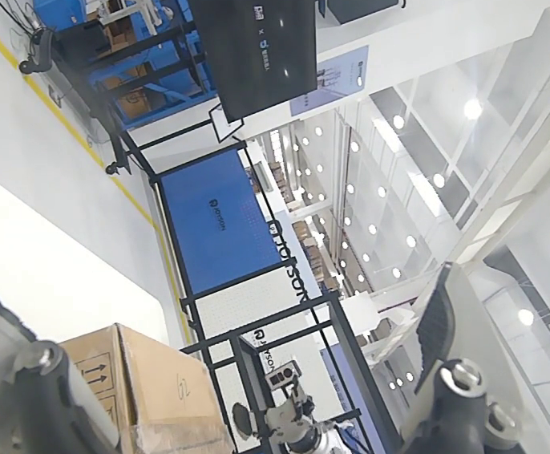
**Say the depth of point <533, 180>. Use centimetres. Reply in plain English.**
In camera coordinates, point <533, 180> has a depth of 450.5 centimetres.

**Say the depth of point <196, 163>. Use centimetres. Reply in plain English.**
In camera coordinates, point <196, 163> has a depth of 420.0 centimetres.

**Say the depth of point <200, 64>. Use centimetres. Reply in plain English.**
In camera coordinates, point <200, 64> has a depth of 290.9 centimetres.

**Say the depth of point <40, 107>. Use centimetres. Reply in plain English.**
In camera coordinates, point <40, 107> has a depth of 223.9 centimetres.

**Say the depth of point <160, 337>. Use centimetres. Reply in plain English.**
In camera coordinates, point <160, 337> has a depth of 93.9 centimetres.

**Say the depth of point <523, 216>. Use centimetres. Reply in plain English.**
In camera coordinates, point <523, 216> has a depth of 487.0 centimetres.

